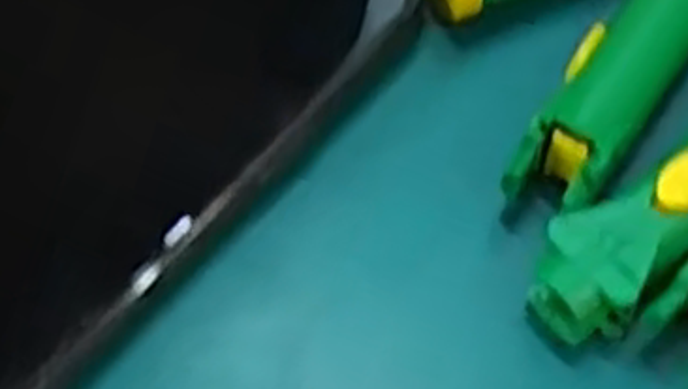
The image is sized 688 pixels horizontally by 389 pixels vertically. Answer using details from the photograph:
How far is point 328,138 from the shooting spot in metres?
0.30

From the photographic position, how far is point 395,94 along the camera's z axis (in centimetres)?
31.0

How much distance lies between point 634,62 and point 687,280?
0.05m

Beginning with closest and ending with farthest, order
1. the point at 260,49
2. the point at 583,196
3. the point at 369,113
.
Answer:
1. the point at 583,196
2. the point at 369,113
3. the point at 260,49

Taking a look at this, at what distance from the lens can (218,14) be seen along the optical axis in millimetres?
338

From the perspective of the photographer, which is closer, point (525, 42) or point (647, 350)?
point (647, 350)

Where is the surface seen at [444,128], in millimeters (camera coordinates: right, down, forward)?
(23, -15, 307)

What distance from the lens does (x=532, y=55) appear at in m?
0.32

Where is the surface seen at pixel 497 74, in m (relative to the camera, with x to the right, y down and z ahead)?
(0.035, -0.028, 0.315)

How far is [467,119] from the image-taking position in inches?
12.15

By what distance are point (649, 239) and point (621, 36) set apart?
5.0cm

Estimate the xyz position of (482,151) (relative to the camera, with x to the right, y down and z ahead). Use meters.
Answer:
(0.031, -0.010, 0.305)

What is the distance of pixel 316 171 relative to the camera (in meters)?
0.30

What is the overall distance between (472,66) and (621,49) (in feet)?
0.12

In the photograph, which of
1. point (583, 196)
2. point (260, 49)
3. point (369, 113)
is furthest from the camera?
point (260, 49)

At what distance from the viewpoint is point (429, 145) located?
30.4 centimetres

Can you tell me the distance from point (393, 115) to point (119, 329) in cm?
7.7

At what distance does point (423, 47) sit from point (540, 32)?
28 millimetres

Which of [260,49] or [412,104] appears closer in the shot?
[412,104]

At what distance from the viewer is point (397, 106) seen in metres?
0.31

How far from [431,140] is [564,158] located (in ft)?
0.11

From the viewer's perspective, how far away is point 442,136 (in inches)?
12.05

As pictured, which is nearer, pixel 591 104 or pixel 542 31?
pixel 591 104
